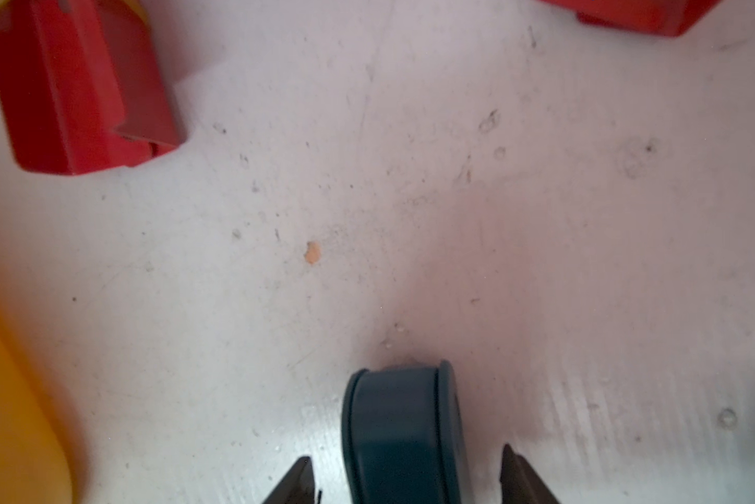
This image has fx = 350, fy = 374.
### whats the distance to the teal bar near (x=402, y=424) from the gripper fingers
23mm

